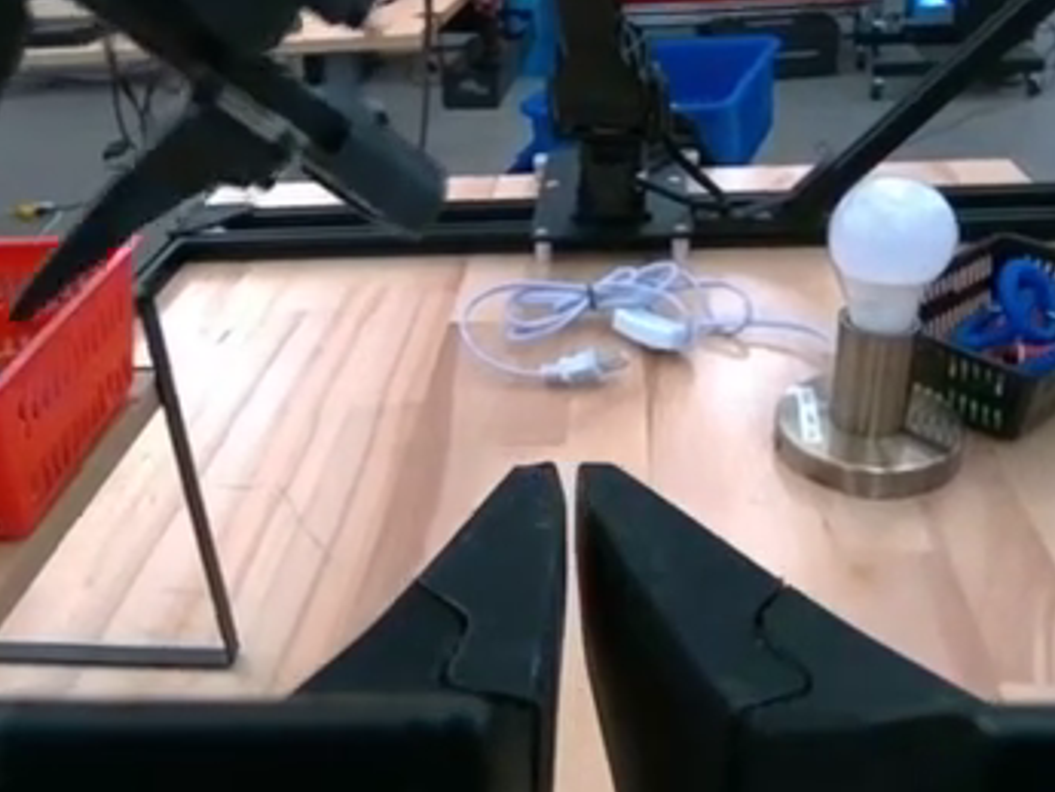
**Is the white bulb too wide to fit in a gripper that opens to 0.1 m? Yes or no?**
No

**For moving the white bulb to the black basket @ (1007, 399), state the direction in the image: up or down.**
down

